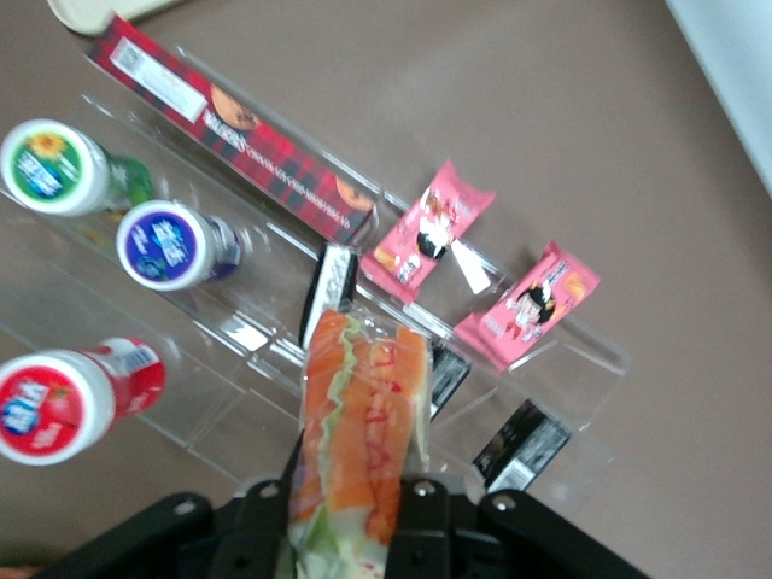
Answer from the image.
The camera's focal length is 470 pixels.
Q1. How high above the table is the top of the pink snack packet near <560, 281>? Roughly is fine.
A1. 0.07m.

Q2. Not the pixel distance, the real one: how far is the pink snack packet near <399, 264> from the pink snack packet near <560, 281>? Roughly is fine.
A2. 0.14m.

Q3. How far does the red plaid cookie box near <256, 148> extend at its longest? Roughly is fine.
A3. 0.24m.

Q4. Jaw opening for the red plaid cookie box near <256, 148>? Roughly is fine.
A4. 0.04m.

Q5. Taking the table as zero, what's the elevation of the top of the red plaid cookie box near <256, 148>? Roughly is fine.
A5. 0.11m.

